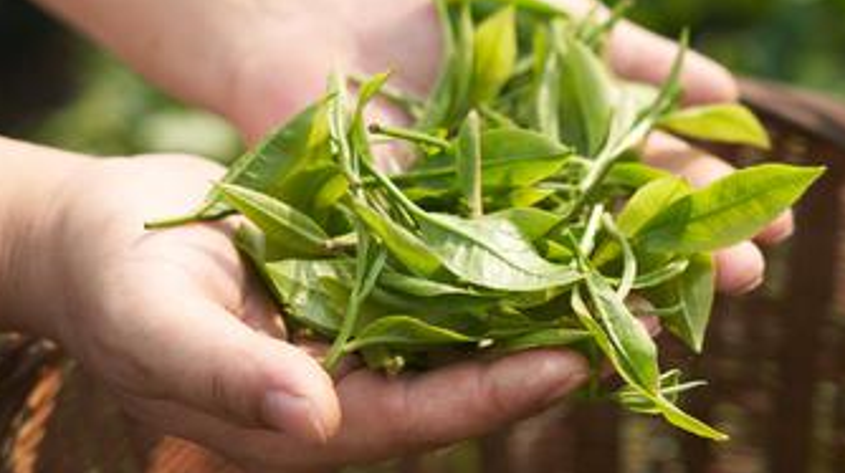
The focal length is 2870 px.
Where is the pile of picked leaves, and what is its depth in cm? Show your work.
Position in the image: (499, 203)
Opposite edges: (160, 223), (793, 203)
Span in the image = √((793 − 160)² + (223 − 203)²) = 633 px
Real span ≈ 16.5 cm
Depth = focal length × real span / span in the image = 2870 × 16.5 / 633 = 74.8 cm
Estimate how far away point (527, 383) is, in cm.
71.2
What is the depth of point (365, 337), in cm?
72.1
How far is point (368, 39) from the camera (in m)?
0.836
